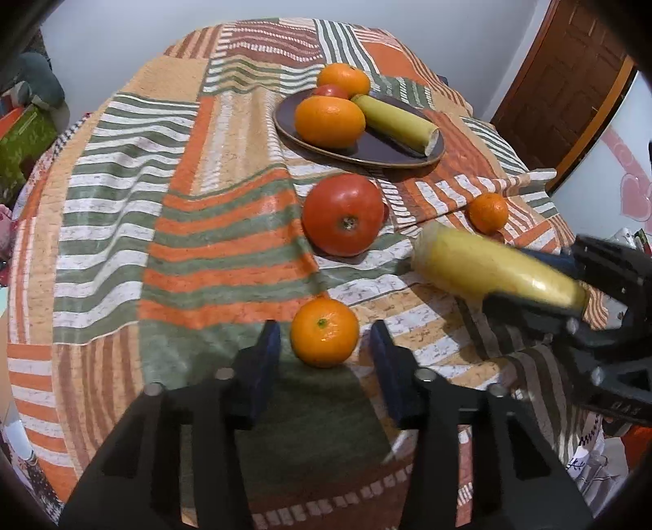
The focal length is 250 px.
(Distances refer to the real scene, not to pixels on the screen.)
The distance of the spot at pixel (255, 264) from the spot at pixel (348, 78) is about 24.0 cm.
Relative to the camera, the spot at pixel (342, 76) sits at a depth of 23.0 cm.
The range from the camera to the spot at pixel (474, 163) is 24.7 cm.
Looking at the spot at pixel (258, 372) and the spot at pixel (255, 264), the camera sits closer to the spot at pixel (258, 372).
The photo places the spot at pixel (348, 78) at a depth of 23.1 cm.
